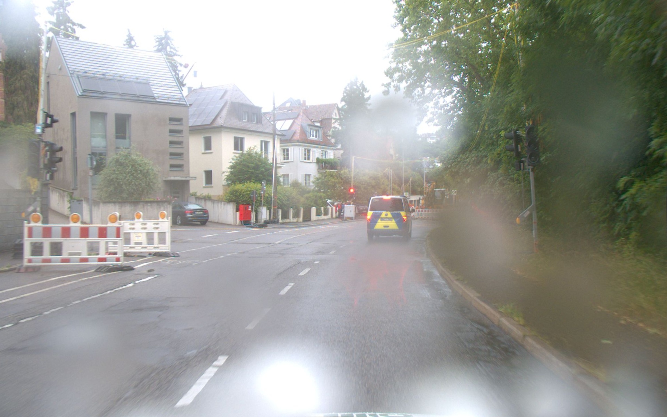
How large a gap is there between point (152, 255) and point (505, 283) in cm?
1089

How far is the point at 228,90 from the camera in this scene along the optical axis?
55351mm

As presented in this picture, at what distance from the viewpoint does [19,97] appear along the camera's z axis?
63752 mm

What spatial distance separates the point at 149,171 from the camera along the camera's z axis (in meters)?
36.1

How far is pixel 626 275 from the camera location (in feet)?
24.8

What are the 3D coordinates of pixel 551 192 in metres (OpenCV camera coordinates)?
(6.07, -0.34, 16.03)

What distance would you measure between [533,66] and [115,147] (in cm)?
3369

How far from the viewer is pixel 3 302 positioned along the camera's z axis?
908 centimetres

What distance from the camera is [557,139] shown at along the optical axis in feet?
42.0

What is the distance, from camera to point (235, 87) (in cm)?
5557

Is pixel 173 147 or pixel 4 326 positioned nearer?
pixel 4 326

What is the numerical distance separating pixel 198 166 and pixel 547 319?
4858 centimetres

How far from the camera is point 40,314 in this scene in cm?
804

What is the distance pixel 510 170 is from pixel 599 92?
23.3 ft

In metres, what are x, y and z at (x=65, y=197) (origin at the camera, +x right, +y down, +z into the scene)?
(-17.50, -0.48, 35.84)

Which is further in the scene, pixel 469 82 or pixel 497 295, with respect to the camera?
pixel 469 82

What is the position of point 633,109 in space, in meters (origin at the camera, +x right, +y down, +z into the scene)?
(4.33, -1.33, 8.24)

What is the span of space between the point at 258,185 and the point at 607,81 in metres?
31.4

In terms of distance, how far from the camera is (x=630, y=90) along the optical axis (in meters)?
7.70

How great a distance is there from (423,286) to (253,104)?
4820 centimetres

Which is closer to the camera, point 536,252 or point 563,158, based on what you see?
point 536,252

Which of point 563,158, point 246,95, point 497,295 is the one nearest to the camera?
point 497,295

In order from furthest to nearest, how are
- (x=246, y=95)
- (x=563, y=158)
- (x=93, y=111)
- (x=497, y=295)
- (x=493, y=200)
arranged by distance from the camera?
(x=246, y=95)
(x=93, y=111)
(x=493, y=200)
(x=563, y=158)
(x=497, y=295)
